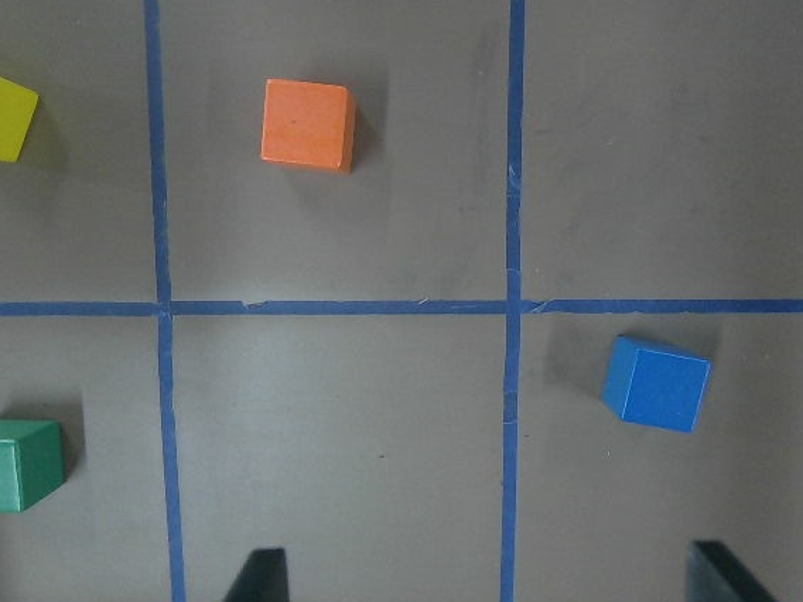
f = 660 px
After giving the photo a quarter turn to the right, is the gripper below or above the yellow block at (4, 102)?
[A] above [B] below
-> [B]
If one person said the yellow block at (4, 102) is left of the blue block at (655, 385) and another said the blue block at (655, 385) is left of the yellow block at (4, 102), which claim would be right, the second claim or the first claim?
[A] the first claim [B] the second claim
-> [A]
Would a rule saying the gripper must be to the right of the blue block at (655, 385), in the camera's view, be satisfied?
[A] no [B] yes
-> [A]
